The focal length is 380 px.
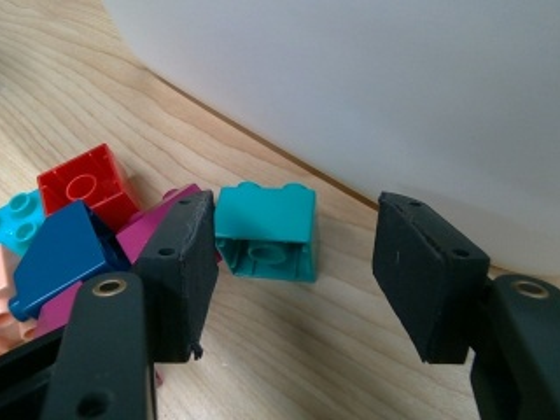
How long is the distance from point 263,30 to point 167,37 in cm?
6.6

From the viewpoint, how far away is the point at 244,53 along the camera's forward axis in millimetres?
127

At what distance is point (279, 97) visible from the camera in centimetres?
13.1

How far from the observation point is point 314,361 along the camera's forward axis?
0.12 metres

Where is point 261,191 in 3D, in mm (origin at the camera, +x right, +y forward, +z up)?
(-6, 117, 6)

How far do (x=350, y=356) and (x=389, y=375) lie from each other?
0.01m

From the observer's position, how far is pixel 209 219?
0.10m

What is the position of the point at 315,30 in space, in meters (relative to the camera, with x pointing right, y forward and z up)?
(0.009, 0.097, 0.046)

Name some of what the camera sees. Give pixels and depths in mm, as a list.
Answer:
- teal brick (266,233): 115 mm
- red brick (84,182): 153 mm
- cyan brick (4,223): 147 mm
- dark blue brick (62,254): 121 mm

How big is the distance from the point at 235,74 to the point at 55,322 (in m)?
0.10

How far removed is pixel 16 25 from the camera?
0.27 m

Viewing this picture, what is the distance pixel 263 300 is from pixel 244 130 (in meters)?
0.09

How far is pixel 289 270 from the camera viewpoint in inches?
5.34

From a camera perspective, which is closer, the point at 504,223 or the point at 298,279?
the point at 504,223

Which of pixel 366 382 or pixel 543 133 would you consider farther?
pixel 366 382

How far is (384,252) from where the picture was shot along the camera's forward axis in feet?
0.32

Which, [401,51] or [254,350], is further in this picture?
[254,350]

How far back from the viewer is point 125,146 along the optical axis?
0.19m
